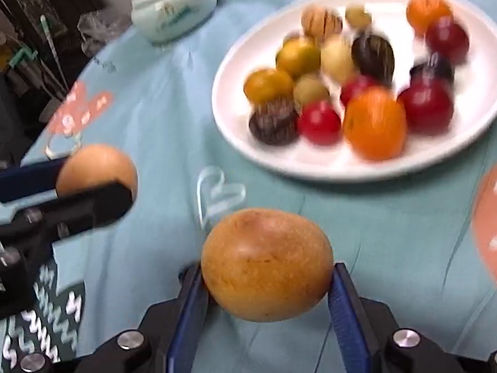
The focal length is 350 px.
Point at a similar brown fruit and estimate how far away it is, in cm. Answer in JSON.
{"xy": [266, 264], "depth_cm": 10.0}
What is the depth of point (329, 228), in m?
0.220
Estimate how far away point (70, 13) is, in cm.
126.7
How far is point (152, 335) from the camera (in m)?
0.077
